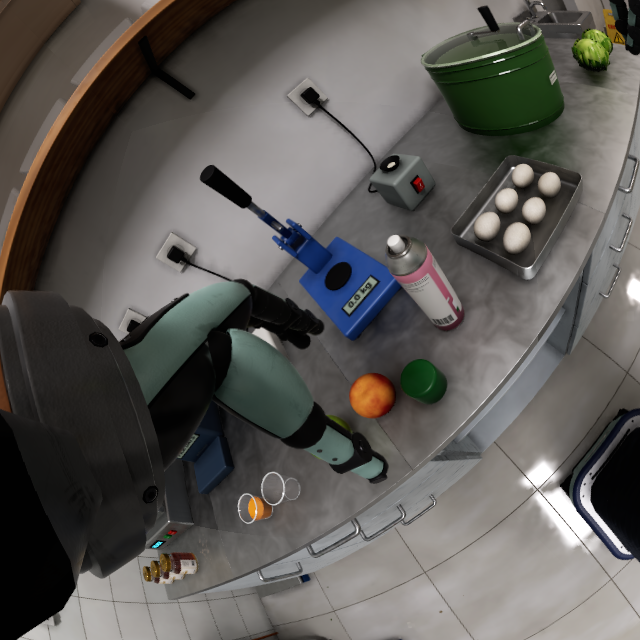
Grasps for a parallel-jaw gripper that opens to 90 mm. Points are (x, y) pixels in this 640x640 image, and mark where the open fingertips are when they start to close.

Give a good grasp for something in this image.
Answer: [[380, 267], [435, 253]]

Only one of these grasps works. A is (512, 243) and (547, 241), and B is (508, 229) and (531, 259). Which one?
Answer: B

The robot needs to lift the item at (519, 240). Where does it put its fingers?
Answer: [[500, 245], [535, 241]]

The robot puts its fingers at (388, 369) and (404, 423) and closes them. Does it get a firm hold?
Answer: No

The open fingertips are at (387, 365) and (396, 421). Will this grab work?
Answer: No

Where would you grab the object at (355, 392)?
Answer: [[363, 423], [386, 370]]

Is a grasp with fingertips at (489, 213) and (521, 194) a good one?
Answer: Yes

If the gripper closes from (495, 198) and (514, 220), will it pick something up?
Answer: Yes

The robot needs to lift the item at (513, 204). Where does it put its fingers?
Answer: [[491, 215], [524, 198]]

